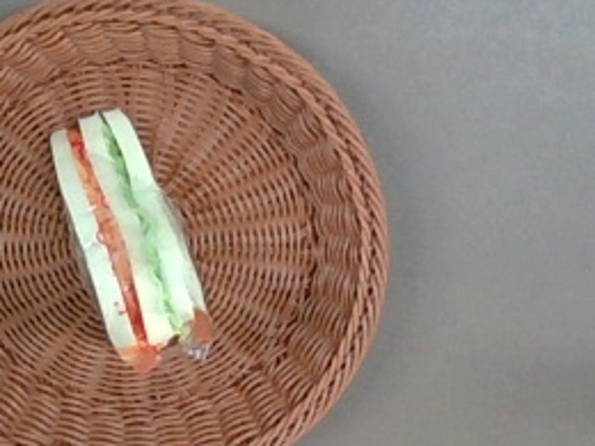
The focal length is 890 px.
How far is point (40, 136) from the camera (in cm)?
52.9
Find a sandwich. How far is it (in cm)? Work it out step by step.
Location: (120, 211)
Endpoints: (83, 256), (179, 225)
Size in the image = √((179 − 83)² + (256 − 225)²) = 101 px
Real size ≈ 5.2 cm
Distance = focal length × real size ÷ size in the image = 890 × 5.2 ÷ 101 = 45.8 cm
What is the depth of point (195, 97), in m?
0.52
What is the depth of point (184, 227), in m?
0.53
